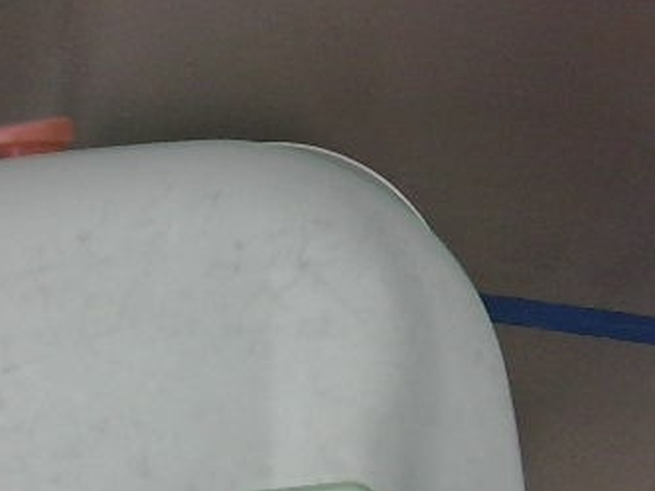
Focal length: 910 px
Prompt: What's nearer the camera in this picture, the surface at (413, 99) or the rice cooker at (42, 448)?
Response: The rice cooker at (42, 448)

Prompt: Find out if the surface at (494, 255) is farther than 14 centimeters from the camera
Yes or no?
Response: Yes

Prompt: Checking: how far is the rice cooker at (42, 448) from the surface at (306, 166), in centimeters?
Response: 7 centimeters

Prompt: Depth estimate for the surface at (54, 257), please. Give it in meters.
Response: 0.15 meters

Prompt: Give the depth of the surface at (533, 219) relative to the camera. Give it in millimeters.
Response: 328 millimeters

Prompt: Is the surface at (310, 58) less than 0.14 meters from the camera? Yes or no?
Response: No

